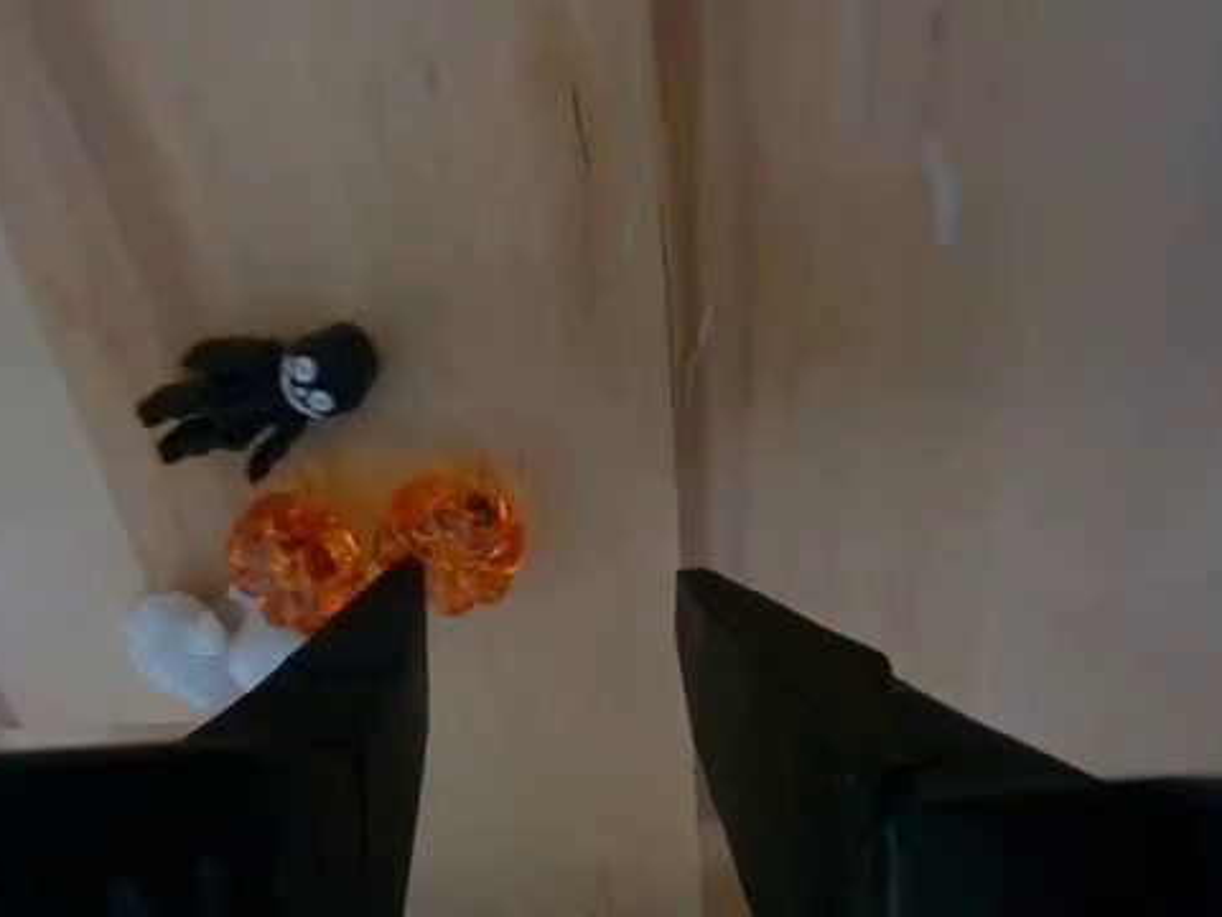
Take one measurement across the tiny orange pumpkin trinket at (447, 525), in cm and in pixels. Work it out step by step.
Actual size ≈ 2.1 cm
Opposite edges: (403, 489), (511, 578)
Size in the image = sqrt((511 - 403)^2 + (578 - 489)^2) = 140 px
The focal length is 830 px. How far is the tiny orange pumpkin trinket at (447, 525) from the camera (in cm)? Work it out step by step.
Distance = focal length * actual size / size in the image = 830 * 2.1 / 140 = 12.4 cm
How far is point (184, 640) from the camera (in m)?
0.140
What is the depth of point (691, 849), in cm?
15.6
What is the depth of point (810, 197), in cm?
10.1
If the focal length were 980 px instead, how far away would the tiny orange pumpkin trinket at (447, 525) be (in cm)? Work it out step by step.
Distance = focal length * actual size / size in the image = 980 * 2.1 / 140 = 14.7 cm
